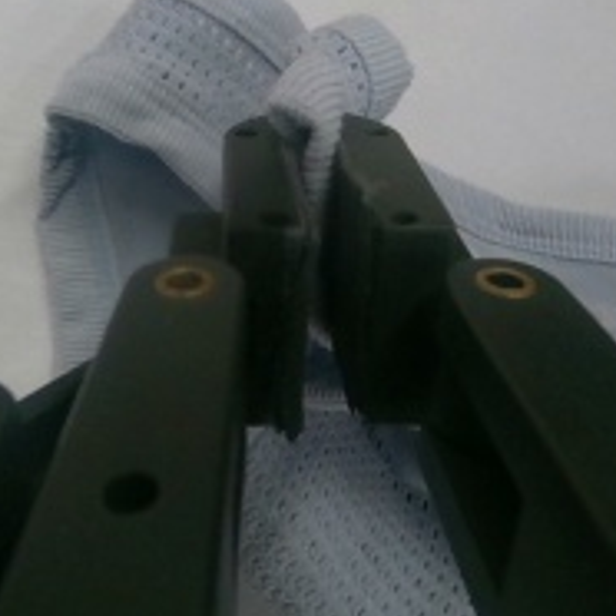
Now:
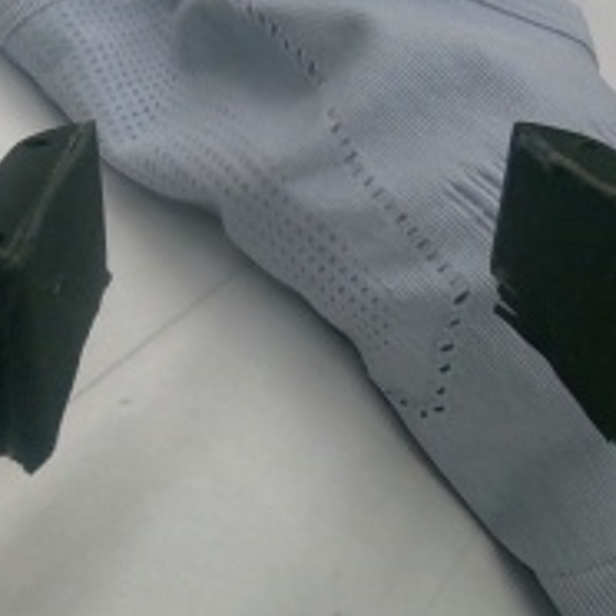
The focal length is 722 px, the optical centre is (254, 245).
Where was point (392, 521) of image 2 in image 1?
out of view
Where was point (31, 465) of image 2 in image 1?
on the gripper
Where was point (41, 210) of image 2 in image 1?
on the gripper
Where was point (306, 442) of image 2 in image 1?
out of view
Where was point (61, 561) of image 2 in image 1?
out of view
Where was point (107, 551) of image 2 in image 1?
out of view
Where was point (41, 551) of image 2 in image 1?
out of view
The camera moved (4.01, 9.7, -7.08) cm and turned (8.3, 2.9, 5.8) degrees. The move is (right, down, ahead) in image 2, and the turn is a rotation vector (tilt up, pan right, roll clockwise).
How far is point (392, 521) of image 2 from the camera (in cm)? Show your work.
In image 1: out of view, so can't triangulate
Depth ≈ 17.9 cm
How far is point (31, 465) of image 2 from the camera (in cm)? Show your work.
In image 1: it moves with the camera, so can't triangulate
Depth ≈ 8.8 cm
